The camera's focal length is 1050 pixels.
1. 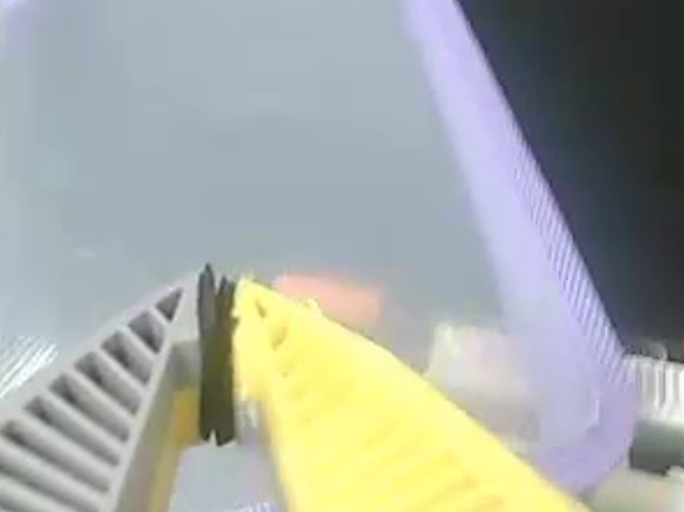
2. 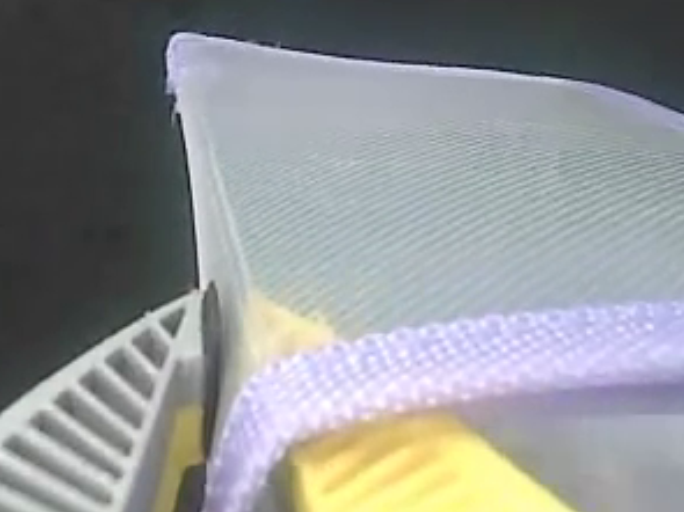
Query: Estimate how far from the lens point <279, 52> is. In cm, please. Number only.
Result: 28.6
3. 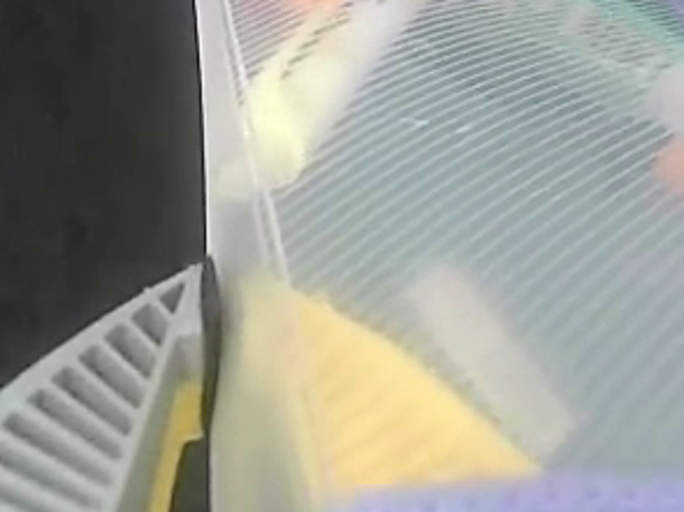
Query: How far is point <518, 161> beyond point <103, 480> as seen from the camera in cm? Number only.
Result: 12.2
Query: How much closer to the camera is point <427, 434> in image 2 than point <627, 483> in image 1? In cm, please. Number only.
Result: 11.3
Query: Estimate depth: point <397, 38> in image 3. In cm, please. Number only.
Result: 23.5
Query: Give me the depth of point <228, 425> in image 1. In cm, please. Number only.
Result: 12.6
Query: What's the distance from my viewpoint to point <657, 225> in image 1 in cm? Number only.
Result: 28.3
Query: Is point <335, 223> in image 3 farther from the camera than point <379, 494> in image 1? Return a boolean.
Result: True
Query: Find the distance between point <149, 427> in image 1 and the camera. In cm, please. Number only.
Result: 10.7
